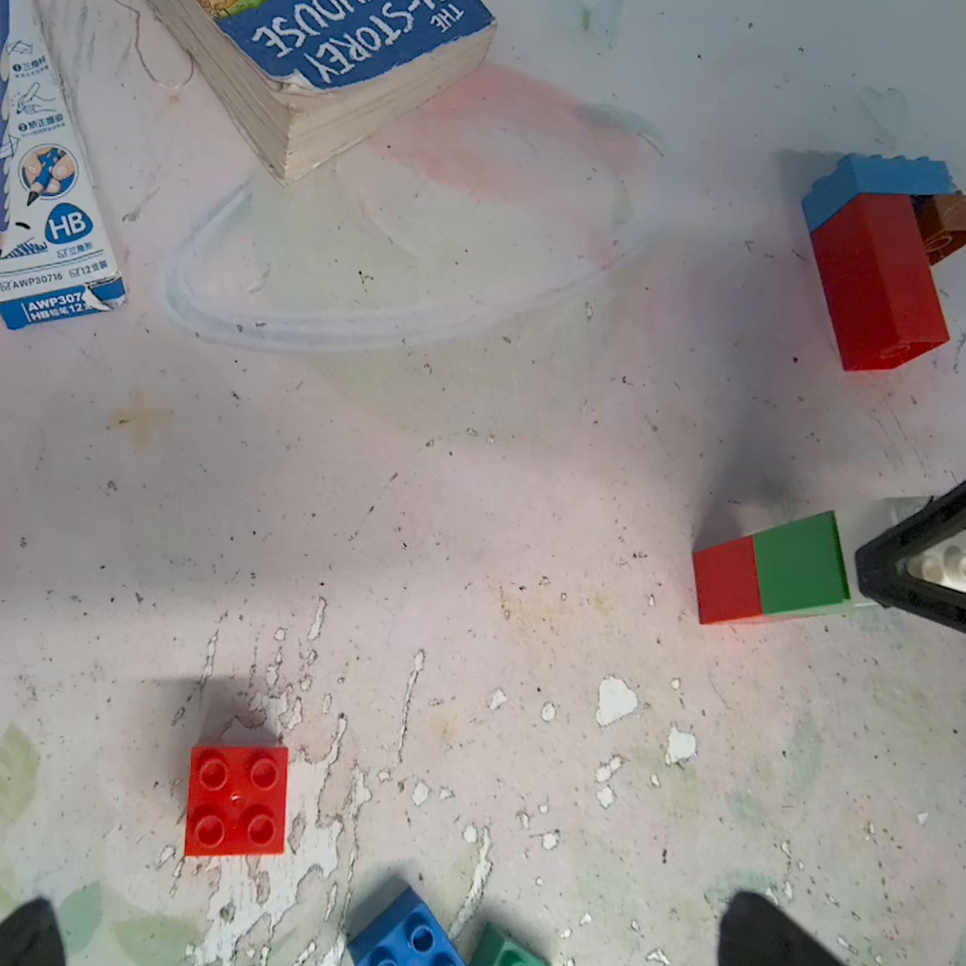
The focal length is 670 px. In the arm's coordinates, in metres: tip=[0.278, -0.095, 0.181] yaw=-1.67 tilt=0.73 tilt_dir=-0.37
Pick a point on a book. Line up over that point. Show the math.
Book: pixel (315, 9)
Spot straight below the gripper: (287, 772)
Offset right in the picture ≈ -0.001 m
Offset up in the picture ≈ 0.300 m
Picture right, in the arm's axes = (cos(yaw), sin(yaw)) = (cos(-1.67), sin(-1.67)) = (-0.099, -0.995)
Picture up, in the arm's axes = (-sin(yaw), cos(yaw)) = (0.995, -0.099)
Move = offset right × picture right + offset up × picture up = -0.001 × (-0.099, -0.995) + 0.300 × (0.995, -0.099) = (0.299, -0.029) m
New position = tip + move = (0.278, -0.095) + (0.299, -0.029) = (0.577, -0.124) m
Length of the move = √(0.299² + (-0.029)²) = 0.300 m
Lined up to begin with (within 0.02 m)? 0.300 ≥ 0.02, so no
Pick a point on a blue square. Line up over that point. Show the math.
Blue square: pixel (412, 965)
Spot straight below the gripper: (287, 772)
Offset right in the picture ≈ 0.045 m
Offset up in the picture ≈ -0.061 m
Picture right, in the arm's axes = (cos(yaw), sin(yaw)) = (cos(-1.67), sin(-1.67)) = (-0.099, -0.995)
Picture up, in the arm's axes = (-sin(yaw), cos(yaw)) = (0.995, -0.099)
Move = offset right × picture right + offset up × picture up = 0.045 × (-0.099, -0.995) + (-0.061) × (0.995, -0.099) = (-0.065, -0.039) m
New position = tip + move = (0.278, -0.095) + (-0.065, -0.039) = (0.213, -0.134) m
Length of the move = √((-0.065)² + (-0.039)²) = 0.076 m
Lined up to begin with (within 0.02 m)? 0.076 ≥ 0.02, so no
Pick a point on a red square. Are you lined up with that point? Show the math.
Red square: pixel (236, 802)
Spot straight below the gripper: (287, 772)
Offset right in the picture ≈ -0.020 m
Offset up in the picture ≈ -0.005 m
Picture right, in the arm's axes = (cos(yaw), sin(yaw)) = (cos(-1.67), sin(-1.67)) = (-0.099, -0.995)
Picture up, in the arm's axes = (-sin(yaw), cos(yaw)) = (0.995, -0.099)
Move = offset right × picture right + offset up × picture up = -0.020 × (-0.099, -0.995) + (-0.005) × (0.995, -0.099) = (-0.003, 0.020) m
New position = tip + move = (0.278, -0.095) + (-0.003, 0.020) = (0.275, -0.075) m
Length of the move = √((-0.003)² + 0.020²) = 0.02022 m
Lined up (within 0.02 m)? 0.02022 ≥ 0.02, so no
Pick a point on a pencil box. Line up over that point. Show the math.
Pencil box: pixel (7, 113)
Spot straight below the gripper: (287, 772)
Offset right in the picture ≈ -0.123 m
Offset up in the picture ≈ 0.242 m
Picture right, in the arm's axes = (cos(yaw), sin(yaw)) = (cos(-1.67), sin(-1.67)) = (-0.099, -0.995)
Picture up, in the arm's axes = (-sin(yaw), cos(yaw)) = (0.995, -0.099)
Move = offset right × picture right + offset up × picture up = -0.123 × (-0.099, -0.995) + 0.242 × (0.995, -0.099) = (0.253, 0.098) m
New position = tip + move = (0.278, -0.095) + (0.253, 0.098) = (0.531, 0.003) m
Length of the move = √(0.253² + 0.098²) = 0.271 m
Lined up to begin with (within 0.02 m)? 0.271 ≥ 0.02, so no
